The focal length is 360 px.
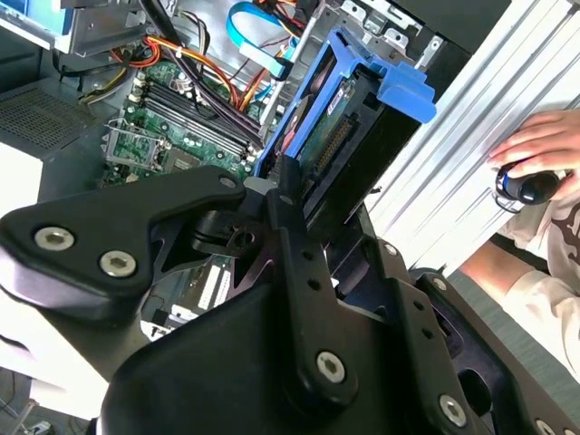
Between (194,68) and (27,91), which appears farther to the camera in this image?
(27,91)

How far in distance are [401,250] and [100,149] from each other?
0.435m

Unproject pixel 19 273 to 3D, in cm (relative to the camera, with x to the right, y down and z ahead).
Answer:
(-4.6, 1.0, 6.0)

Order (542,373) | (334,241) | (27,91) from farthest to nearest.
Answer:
(542,373), (27,91), (334,241)

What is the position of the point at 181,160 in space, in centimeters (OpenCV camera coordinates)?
(-13.8, -7.0, 46.2)

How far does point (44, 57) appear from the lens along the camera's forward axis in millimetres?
411

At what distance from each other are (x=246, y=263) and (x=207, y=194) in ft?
0.084

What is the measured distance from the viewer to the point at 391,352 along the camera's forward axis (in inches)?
3.28

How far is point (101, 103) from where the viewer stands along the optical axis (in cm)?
43.6

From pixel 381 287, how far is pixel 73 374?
0.078 m

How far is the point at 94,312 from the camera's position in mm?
64

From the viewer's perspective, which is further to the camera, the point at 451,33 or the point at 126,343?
the point at 451,33

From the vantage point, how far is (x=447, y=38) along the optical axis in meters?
0.230

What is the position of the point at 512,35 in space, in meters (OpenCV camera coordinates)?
(0.239, -0.192, 0.379)

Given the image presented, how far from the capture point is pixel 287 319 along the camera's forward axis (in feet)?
0.236

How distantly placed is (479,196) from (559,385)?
2233 mm

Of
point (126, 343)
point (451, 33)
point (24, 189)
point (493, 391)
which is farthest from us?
point (24, 189)

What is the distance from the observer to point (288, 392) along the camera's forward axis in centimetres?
6.2

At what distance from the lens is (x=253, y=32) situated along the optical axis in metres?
0.393

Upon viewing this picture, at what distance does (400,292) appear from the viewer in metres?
0.095

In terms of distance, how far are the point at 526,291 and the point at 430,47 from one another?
0.472m

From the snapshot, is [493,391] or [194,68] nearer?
[493,391]

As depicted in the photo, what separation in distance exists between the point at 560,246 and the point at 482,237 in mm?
207
